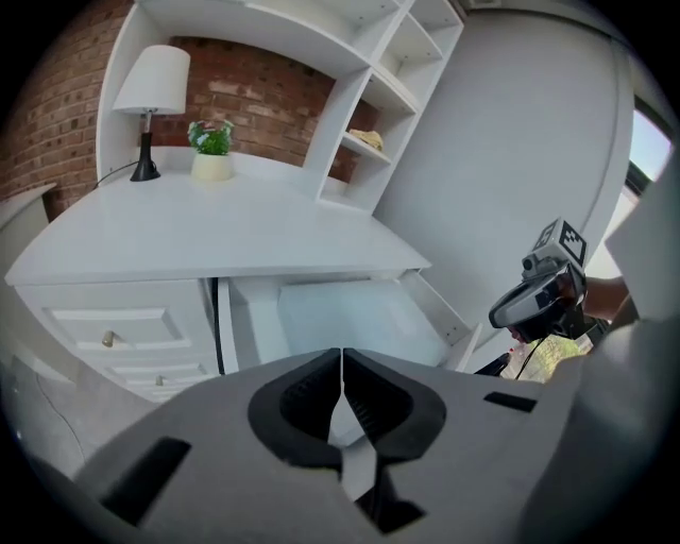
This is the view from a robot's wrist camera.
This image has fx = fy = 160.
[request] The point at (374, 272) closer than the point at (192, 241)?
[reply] No
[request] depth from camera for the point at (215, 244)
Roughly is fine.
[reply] Approximately 20 cm
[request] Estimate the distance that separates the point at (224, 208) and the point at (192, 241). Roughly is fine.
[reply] Approximately 14 cm
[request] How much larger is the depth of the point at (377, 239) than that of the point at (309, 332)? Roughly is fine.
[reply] Approximately 26 cm
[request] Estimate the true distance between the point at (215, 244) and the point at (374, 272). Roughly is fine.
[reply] Approximately 36 cm
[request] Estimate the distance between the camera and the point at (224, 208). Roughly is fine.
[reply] Approximately 28 cm
